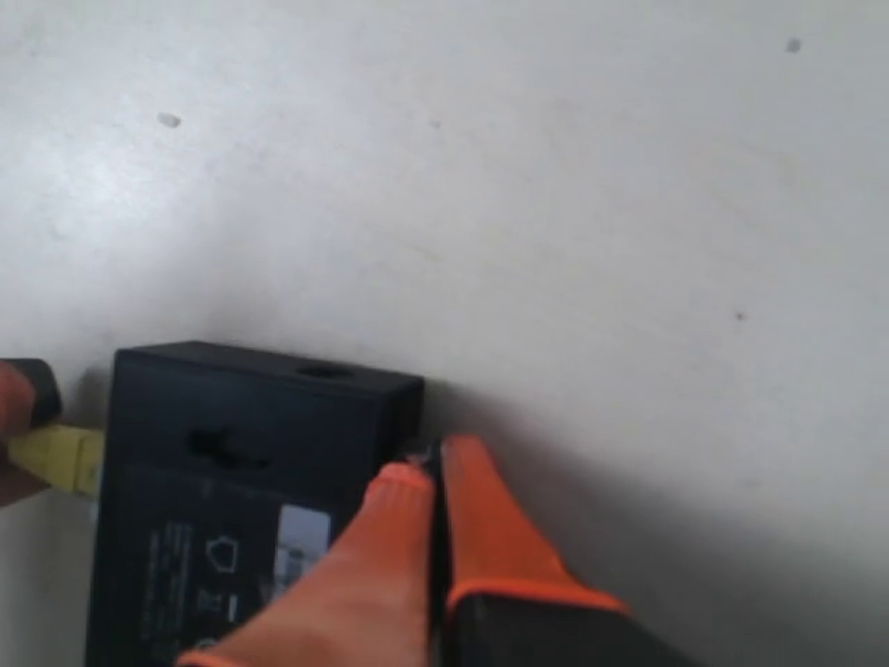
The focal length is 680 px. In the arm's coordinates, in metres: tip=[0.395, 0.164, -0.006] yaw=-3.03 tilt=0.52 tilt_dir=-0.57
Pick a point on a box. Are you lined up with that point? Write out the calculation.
Box: pixel (236, 473)
Spot straight below the gripper: (460, 472)
Offset right in the picture ≈ -0.028 m
Offset up in the picture ≈ 0.003 m
Picture right, in the arm's axes = (cos(yaw), sin(yaw)) = (cos(-3.03), sin(-3.03)) = (-0.994, -0.111)
Picture up, in the arm's axes = (-sin(yaw), cos(yaw)) = (0.111, -0.994)
Move = offset right × picture right + offset up × picture up = -0.028 × (-0.994, -0.111) + 0.003 × (0.111, -0.994) = (0.028, 0.000) m
Goal = tip + move = (0.395, 0.164) + (0.028, 0.000) = (0.423, 0.164) m
Distance to move = √(0.028² + 0.000²) = 0.028 m
Lined up (within 0.02 m)? 0.028 ≥ 0.02, so no
